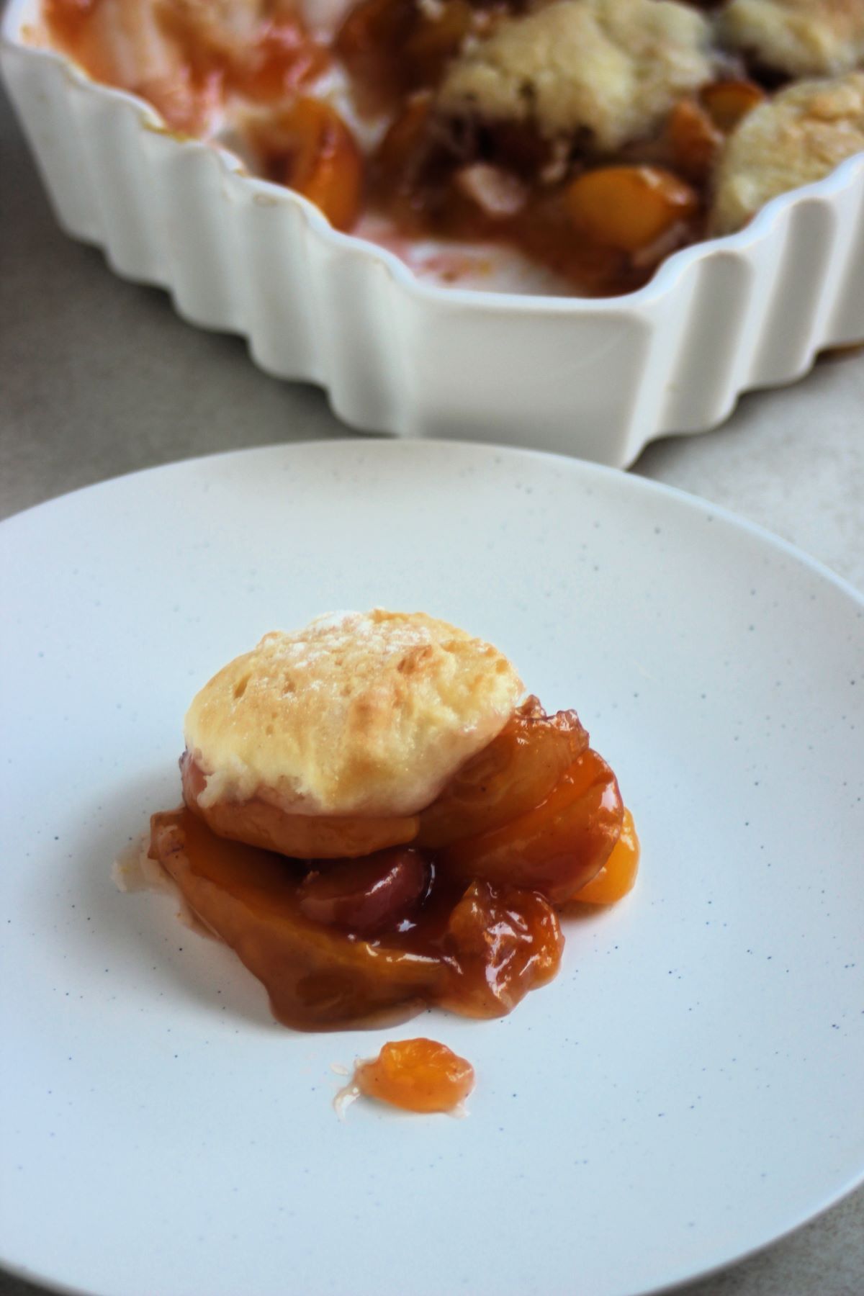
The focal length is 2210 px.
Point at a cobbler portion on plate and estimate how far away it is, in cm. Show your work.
Position in the image: (387, 823)
Endpoints: (184, 788), (635, 862)
Apparent span = √((635 − 184)² + (862 − 788)²) = 457 px
True span ≈ 9.7 cm
Depth = focal length × true span ÷ apparent span = 2210 × 9.7 ÷ 457 = 46.9 cm
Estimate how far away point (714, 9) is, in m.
0.743
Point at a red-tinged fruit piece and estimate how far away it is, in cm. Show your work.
Position in the image: (364, 891)
Endpoints: (298, 903), (428, 876)
Apparent span = √((428 − 298)² + (903 − 876)²) = 133 px
True span ≈ 2.8 cm
Depth = focal length × true span ÷ apparent span = 2210 × 2.8 ÷ 133 = 46.5 cm
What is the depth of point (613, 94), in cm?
68.8
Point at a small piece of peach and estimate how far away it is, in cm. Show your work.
Position in the image: (628, 205)
Endpoints: (567, 209), (697, 201)
Apparent span = √((697 − 567)² + (209 − 201)²) = 130 px
True span ≈ 3.9 cm
Depth = focal length × true span ÷ apparent span = 2210 × 3.9 ÷ 130 = 66.3 cm
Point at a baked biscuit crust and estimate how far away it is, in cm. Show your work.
Position in the image: (351, 716)
Endpoints: (188, 747), (520, 682)
Apparent span = √((520 − 188)² + (747 − 682)²) = 338 px
True span ≈ 7.2 cm
Depth = focal length × true span ÷ apparent span = 2210 × 7.2 ÷ 338 = 47.1 cm
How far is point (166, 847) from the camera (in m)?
0.481
